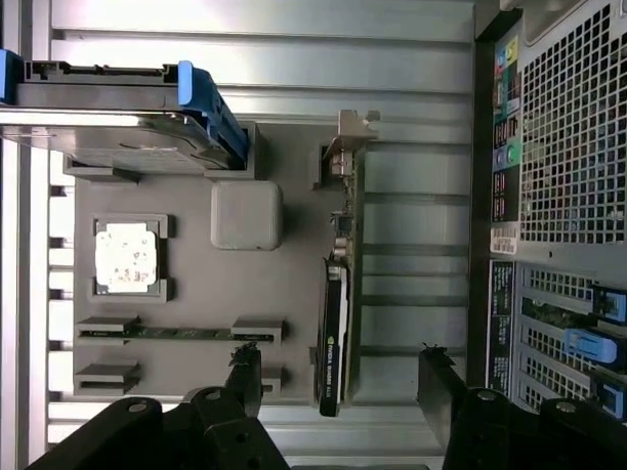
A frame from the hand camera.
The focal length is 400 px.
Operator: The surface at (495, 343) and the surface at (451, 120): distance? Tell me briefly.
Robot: About 17.3 centimetres, straight-line.
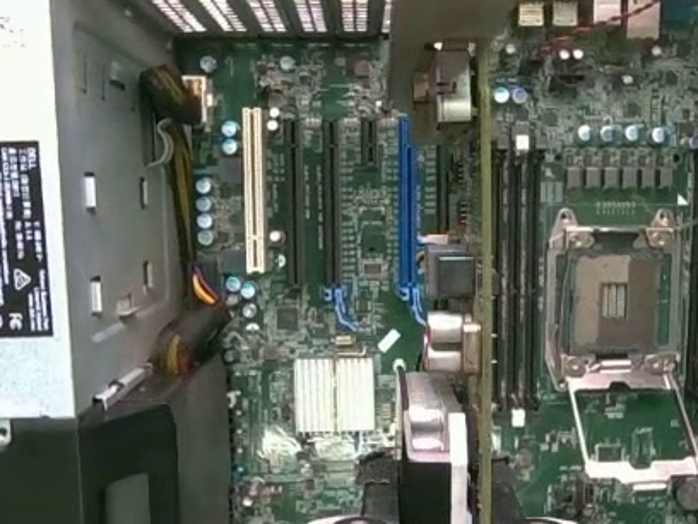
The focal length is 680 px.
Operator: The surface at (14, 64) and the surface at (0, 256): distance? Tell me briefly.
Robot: About 6.2 centimetres, straight-line.
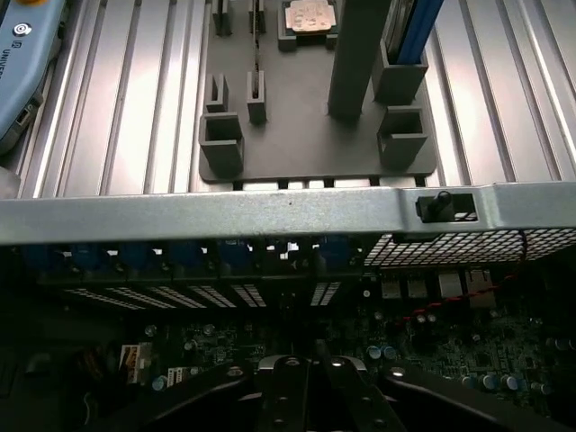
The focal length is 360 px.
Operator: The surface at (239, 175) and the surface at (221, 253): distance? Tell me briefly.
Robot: About 17.6 centimetres, straight-line.
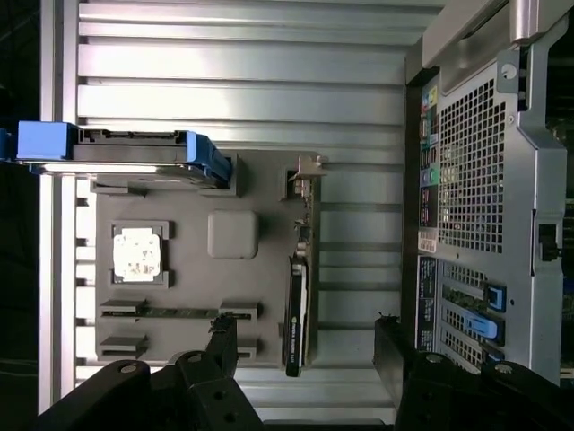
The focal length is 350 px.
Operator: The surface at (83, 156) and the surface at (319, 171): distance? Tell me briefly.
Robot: About 13.8 centimetres, straight-line.
